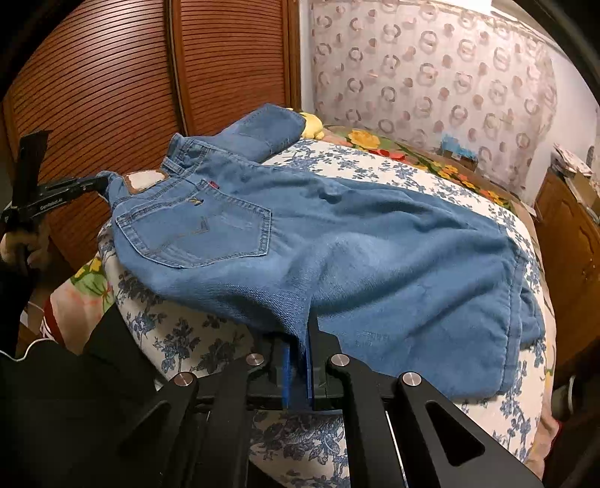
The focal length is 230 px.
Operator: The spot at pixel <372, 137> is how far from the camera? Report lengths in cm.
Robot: 123.3 centimetres.
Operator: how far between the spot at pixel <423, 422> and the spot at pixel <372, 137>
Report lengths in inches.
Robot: 58.0 inches.
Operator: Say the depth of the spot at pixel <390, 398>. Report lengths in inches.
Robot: 2.7 inches.
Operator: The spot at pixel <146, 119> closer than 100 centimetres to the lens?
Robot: Yes.
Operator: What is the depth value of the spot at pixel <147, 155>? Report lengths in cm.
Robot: 66.8 centimetres.
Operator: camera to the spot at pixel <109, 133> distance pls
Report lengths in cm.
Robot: 50.2 centimetres.
